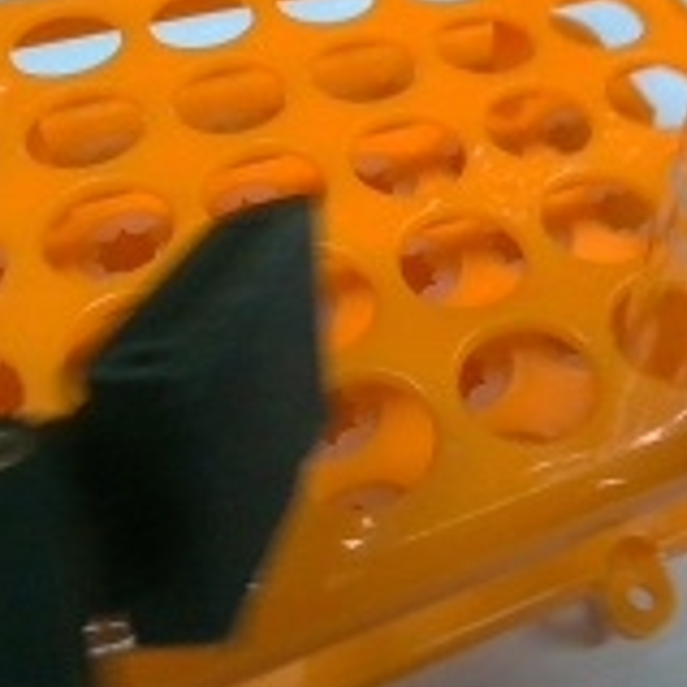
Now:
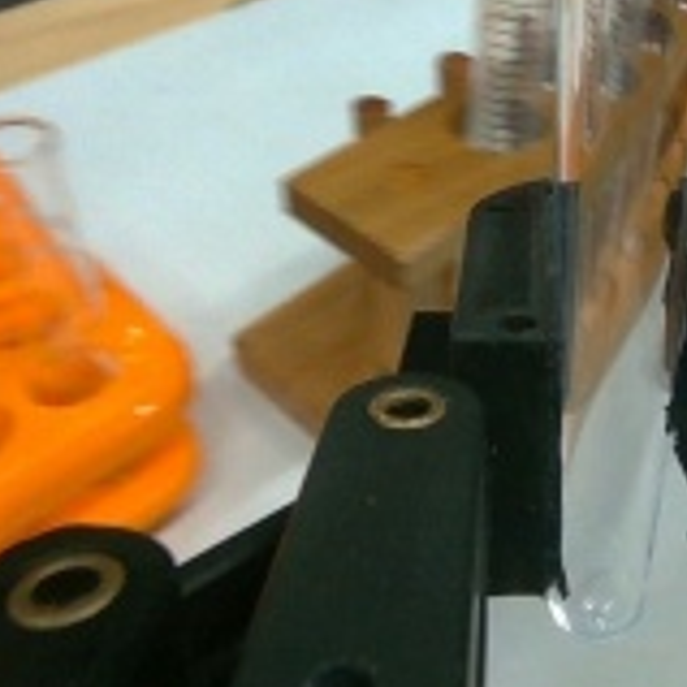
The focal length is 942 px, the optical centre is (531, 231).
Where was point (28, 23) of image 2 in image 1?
out of view
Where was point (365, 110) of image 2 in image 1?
out of view
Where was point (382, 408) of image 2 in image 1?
on the gripper
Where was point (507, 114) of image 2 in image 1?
out of view
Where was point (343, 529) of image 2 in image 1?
on the gripper
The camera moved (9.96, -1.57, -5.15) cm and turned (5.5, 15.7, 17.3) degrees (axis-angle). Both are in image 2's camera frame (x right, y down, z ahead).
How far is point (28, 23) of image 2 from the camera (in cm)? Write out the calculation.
In image 1: out of view, so can't triangulate
Depth ≈ 42.6 cm
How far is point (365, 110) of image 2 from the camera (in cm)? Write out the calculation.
In image 1: out of view, so can't triangulate
Depth ≈ 23.3 cm
